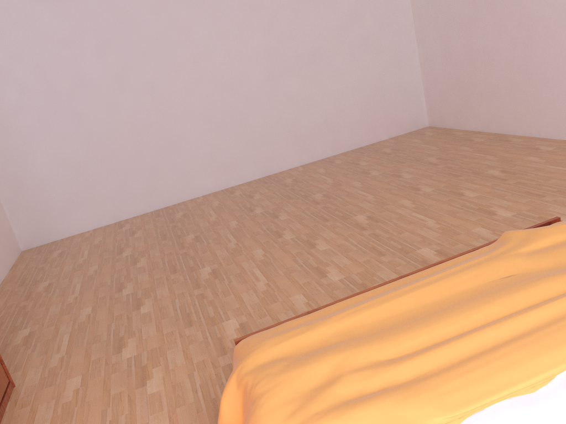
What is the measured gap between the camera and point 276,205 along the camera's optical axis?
13.9 ft

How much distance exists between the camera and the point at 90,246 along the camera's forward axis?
14.3 feet

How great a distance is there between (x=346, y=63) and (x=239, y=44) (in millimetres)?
1209

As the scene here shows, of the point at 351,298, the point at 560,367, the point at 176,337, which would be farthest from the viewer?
the point at 176,337

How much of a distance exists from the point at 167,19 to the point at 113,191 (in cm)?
177

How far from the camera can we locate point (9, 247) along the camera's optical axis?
14.5ft

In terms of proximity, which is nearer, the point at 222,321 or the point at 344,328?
the point at 344,328

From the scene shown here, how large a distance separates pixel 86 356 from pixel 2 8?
343 centimetres

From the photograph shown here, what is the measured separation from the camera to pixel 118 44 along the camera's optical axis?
15.2 ft

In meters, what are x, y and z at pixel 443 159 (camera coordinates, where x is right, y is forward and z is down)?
(1.42, 4.35, -0.46)

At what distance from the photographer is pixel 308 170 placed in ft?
17.0

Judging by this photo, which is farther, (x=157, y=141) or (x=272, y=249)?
(x=157, y=141)

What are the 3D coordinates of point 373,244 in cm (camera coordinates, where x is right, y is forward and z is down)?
(54, 296, 20)

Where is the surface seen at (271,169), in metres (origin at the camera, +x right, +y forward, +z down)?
(-0.12, 5.37, -0.46)

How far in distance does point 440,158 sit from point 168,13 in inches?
115

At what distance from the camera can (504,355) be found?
1244 millimetres

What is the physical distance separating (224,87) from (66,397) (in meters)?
3.56

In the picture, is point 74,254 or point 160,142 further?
point 160,142

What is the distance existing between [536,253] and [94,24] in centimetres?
429

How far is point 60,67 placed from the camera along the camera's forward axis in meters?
4.53

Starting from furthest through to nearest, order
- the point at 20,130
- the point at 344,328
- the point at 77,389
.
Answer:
1. the point at 20,130
2. the point at 77,389
3. the point at 344,328

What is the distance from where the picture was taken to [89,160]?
4780 mm

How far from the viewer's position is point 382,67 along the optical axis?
551cm
